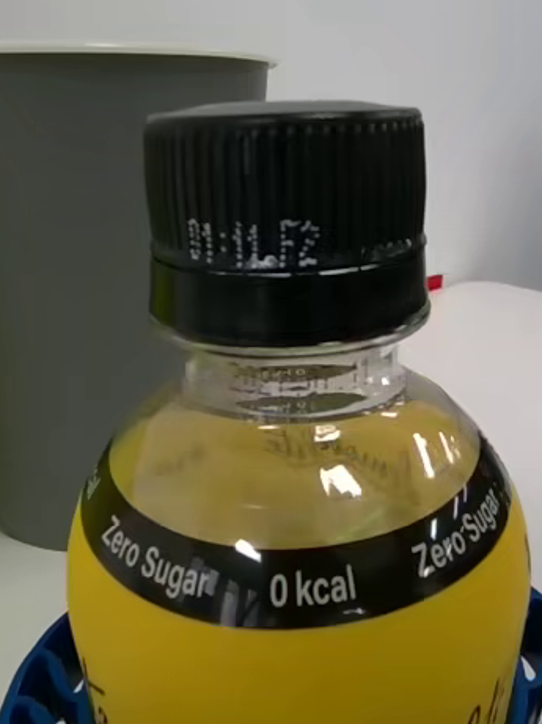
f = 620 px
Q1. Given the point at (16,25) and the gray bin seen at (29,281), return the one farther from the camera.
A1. The point at (16,25).

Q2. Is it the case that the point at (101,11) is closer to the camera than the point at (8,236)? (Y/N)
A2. N.

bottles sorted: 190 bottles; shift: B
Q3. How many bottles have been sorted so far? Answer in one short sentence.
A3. 190 bottles have been sorted so far.

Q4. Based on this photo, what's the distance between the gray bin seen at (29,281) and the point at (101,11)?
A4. About 24.5 cm.

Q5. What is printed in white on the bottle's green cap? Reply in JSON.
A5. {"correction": "The bottle's cap is black, not green.", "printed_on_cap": "small dotted white marks that are hard to read"}

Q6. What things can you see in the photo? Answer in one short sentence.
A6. I can see a yellow bottle with a black cap, a gray bin-like container, a blue object around the bottle, a white surface and a small bit of something red.

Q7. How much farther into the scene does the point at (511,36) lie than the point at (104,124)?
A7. About 41.0 cm.

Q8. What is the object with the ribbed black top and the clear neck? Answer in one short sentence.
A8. It is a plastic drink bottle.

